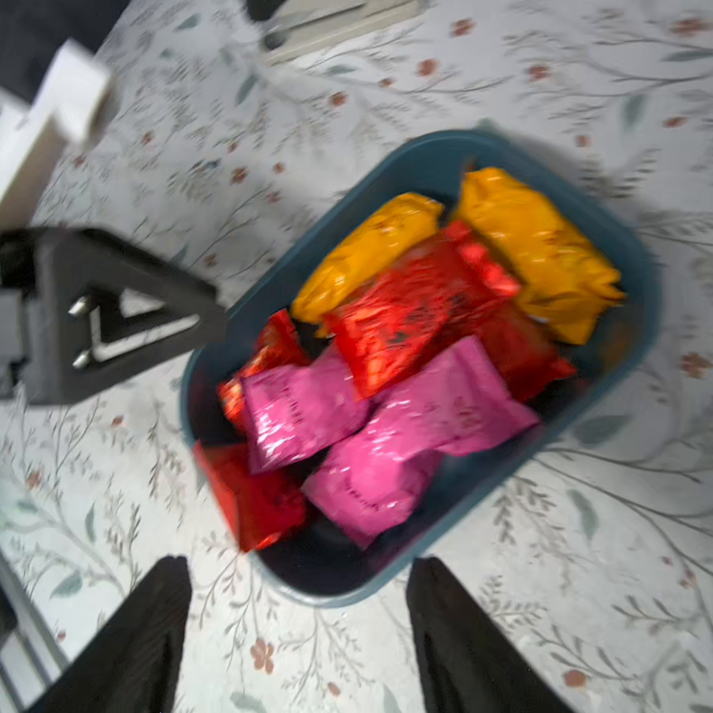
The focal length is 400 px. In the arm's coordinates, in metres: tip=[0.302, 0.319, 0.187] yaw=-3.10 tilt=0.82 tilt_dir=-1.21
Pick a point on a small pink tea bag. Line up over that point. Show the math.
Small pink tea bag: at (448, 412)
Going straight down, the gripper lands at: (387, 524)
Error right in the picture ~ 0.038 m
Error up in the picture ~ 0.054 m
Picture right, in the arm's axes = (cos(yaw), sin(yaw)) = (cos(-3.10), sin(-3.10)) = (-0.999, -0.042)
Picture up, in the arm's axes = (-sin(yaw), cos(yaw)) = (0.042, -0.999)
Move = error right * picture right + error up * picture up = 0.038 * (-0.999, -0.042) + 0.054 * (0.042, -0.999) = (-0.036, -0.056) m
Goal = tip + move = (0.302, 0.319) + (-0.036, -0.056) = (0.266, 0.263) m
Length of the move = sqrt((-0.036)**2 + (-0.056)**2) = 0.067 m
Lined up to begin with (within 0.02 m)? 0.067 >= 0.02, so no
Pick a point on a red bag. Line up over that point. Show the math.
Red bag: at (262, 503)
Going straight down, the gripper lands at: (387, 524)
Error right in the picture ~ -0.061 m
Error up in the picture ~ 0.012 m
Picture right, in the arm's axes = (cos(yaw), sin(yaw)) = (cos(-3.10), sin(-3.10)) = (-0.999, -0.042)
Picture up, in the arm's axes = (-sin(yaw), cos(yaw)) = (0.042, -0.999)
Move = error right * picture right + error up * picture up = -0.061 * (-0.999, -0.042) + 0.012 * (0.042, -0.999) = (0.061, -0.009) m
Goal = tip + move = (0.302, 0.319) + (0.061, -0.009) = (0.363, 0.310) m
Length of the move = sqrt(0.061**2 + (-0.009)**2) = 0.062 m
Lined up to begin with (within 0.02 m)? 0.062 >= 0.02, so no
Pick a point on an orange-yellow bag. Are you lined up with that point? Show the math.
Orange-yellow bag: at (567, 273)
Going straight down, the gripper lands at: (387, 524)
Error right in the picture ~ 0.102 m
Error up in the picture ~ 0.118 m
Picture right, in the arm's axes = (cos(yaw), sin(yaw)) = (cos(-3.10), sin(-3.10)) = (-0.999, -0.042)
Picture up, in the arm's axes = (-sin(yaw), cos(yaw)) = (0.042, -0.999)
Move = error right * picture right + error up * picture up = 0.102 * (-0.999, -0.042) + 0.118 * (0.042, -0.999) = (-0.097, -0.122) m
Goal = tip + move = (0.302, 0.319) + (-0.097, -0.122) = (0.205, 0.197) m
Length of the move = sqrt((-0.097)**2 + (-0.122)**2) = 0.156 m
Lined up (within 0.02 m)? 0.156 >= 0.02, so no
